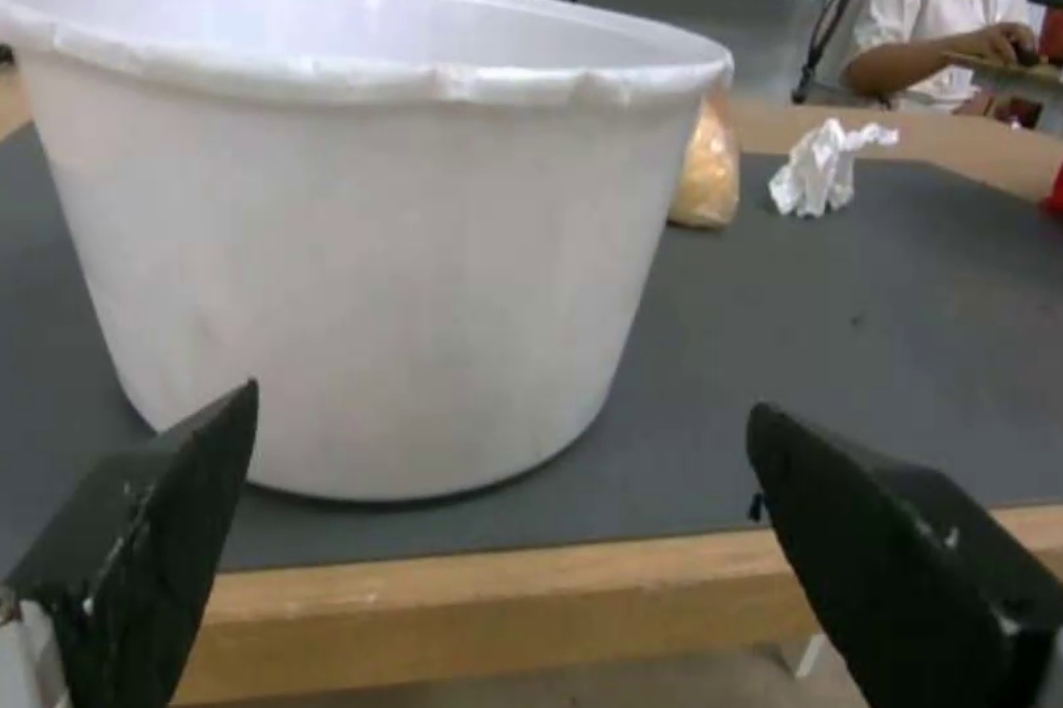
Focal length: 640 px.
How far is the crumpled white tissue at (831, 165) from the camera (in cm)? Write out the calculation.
Real span ≈ 4.7 cm
Edge pixels: (799, 140), (852, 182)
Span in pixels = √((852 - 799)² + (182 - 140)²) = 68 px
Distance from the camera = focal length × real span / span in pixels = 640 × 4.7 / 68 = 44.2 cm
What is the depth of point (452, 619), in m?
0.175
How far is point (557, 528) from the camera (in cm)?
19.6
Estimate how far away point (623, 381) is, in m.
0.265
